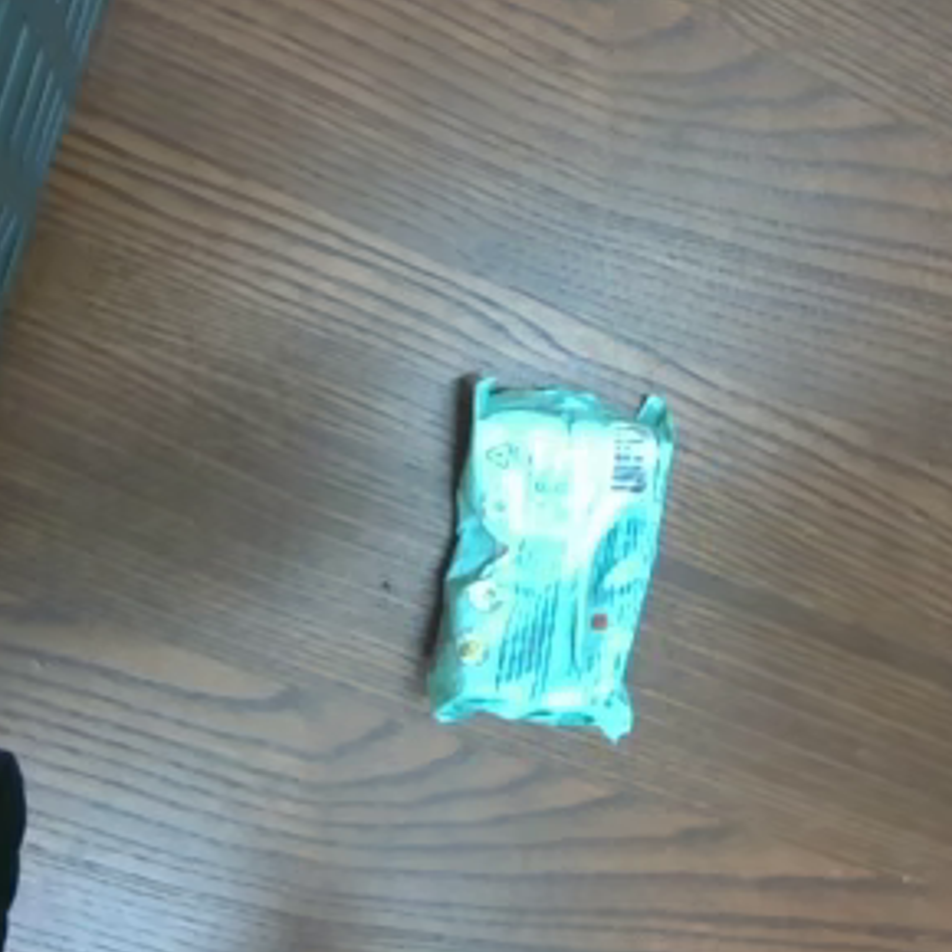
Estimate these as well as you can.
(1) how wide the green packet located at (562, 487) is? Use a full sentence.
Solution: A gripper closing on the green packet located at (562, 487) needs an opening of about 0.070 m.
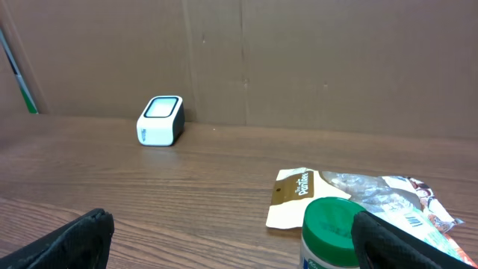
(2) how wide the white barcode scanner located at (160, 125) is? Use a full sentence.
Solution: A gripper closing on the white barcode scanner located at (160, 125) needs an opening of about 0.115 m.
